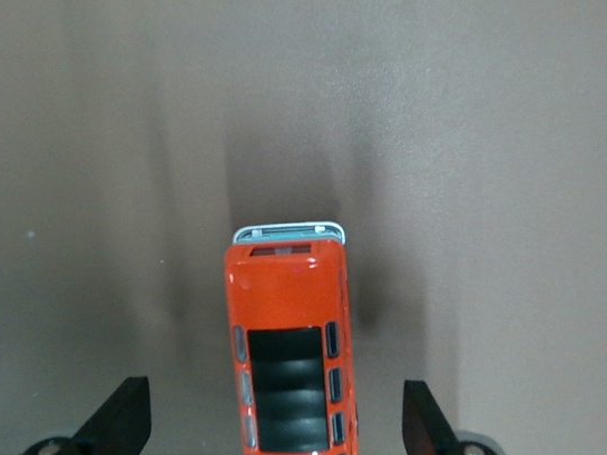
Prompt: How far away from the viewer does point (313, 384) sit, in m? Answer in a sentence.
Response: In camera coordinates, point (313, 384) has a depth of 0.147 m.

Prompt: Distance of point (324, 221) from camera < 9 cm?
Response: no

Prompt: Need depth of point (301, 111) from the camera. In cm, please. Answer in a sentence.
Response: Seen from the camera, point (301, 111) lies at a depth of 19.4 cm.

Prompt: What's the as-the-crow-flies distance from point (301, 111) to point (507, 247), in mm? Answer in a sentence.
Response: Point (507, 247) lies at a distance from point (301, 111) of about 114 mm.

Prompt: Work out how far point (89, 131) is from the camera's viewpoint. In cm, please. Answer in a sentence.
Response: Point (89, 131) appears at a camera distance of 19.9 cm.

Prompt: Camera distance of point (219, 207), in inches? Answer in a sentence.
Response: From the viewpoint of this photo, point (219, 207) is 7.9 in away.

